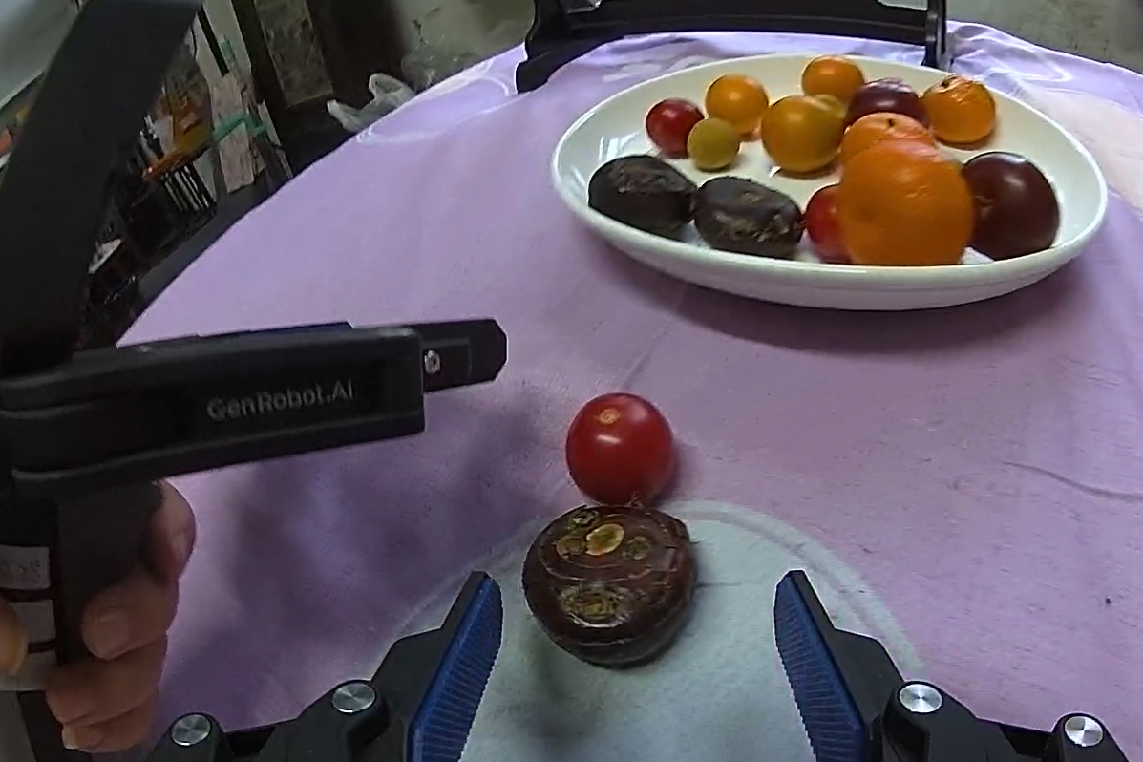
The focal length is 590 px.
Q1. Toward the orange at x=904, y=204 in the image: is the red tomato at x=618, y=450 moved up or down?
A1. up

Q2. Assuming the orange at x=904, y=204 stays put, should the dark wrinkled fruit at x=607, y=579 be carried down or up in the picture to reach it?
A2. up

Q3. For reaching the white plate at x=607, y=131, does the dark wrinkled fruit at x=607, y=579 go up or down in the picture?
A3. up

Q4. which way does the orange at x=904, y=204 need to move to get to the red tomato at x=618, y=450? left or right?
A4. left

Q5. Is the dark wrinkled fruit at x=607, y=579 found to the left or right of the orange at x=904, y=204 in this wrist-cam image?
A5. left

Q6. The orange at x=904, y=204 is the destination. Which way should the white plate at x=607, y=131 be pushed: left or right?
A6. right

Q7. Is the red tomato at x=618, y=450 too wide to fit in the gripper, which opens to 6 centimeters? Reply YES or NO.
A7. NO.

